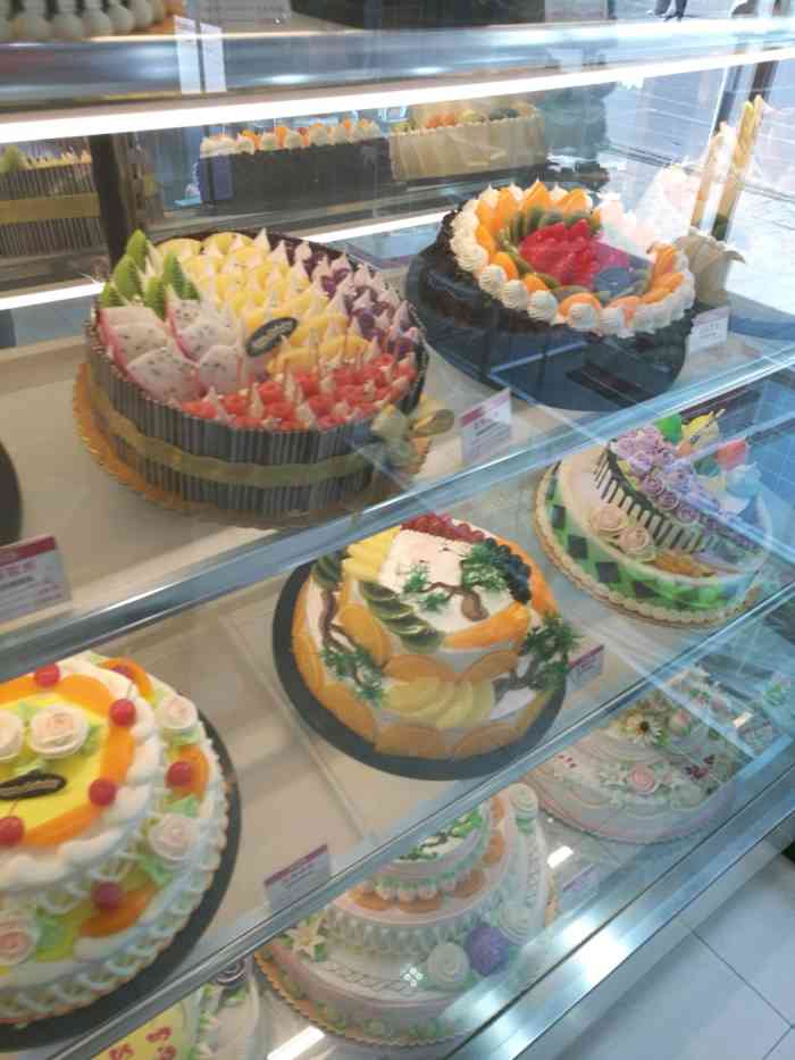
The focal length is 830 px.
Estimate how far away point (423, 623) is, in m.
0.90
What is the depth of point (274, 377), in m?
0.76
